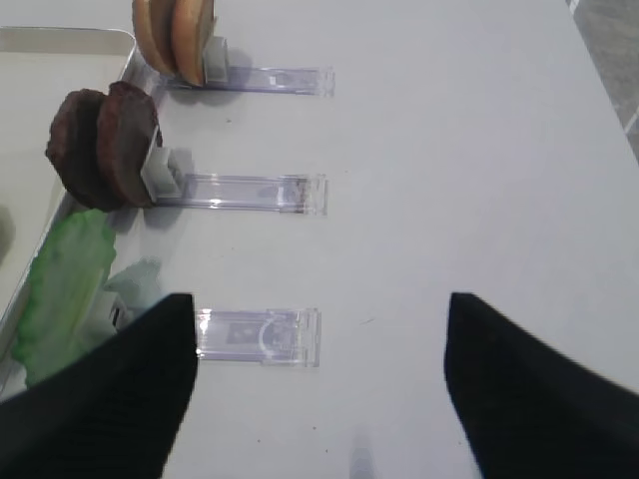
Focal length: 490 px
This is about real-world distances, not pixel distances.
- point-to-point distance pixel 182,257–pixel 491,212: 235mm
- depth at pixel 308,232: 358mm
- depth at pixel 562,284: 345mm
